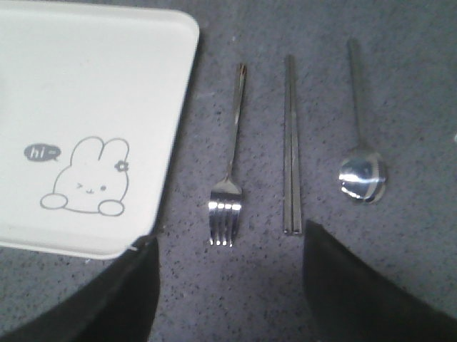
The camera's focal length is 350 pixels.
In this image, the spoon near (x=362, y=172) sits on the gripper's right.
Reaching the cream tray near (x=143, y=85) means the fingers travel 8.3 cm to the left, 2.2 cm up and 24.1 cm forward.
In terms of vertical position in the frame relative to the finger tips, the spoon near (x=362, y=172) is further up.
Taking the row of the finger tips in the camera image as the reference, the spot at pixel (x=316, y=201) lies above it.
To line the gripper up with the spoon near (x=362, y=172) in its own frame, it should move 10.7 cm to the right and 3.7 cm down.
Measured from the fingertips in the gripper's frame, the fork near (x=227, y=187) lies 0.3 cm to the left, 4.7 cm down and 16.1 cm forward.
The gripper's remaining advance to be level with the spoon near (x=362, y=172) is 17.0 cm.
